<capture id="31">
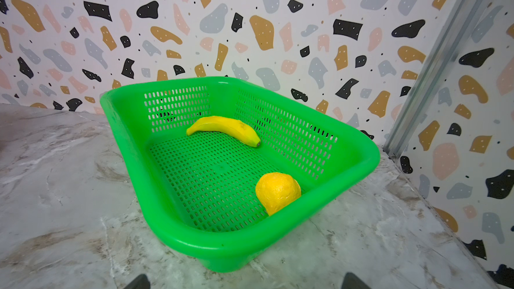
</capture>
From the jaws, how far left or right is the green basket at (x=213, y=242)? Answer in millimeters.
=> Left 18 mm
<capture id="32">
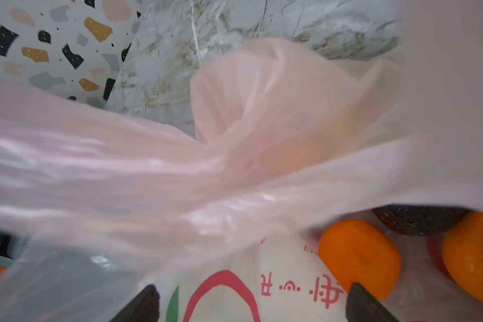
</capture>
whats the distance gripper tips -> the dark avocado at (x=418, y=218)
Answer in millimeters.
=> 135 mm
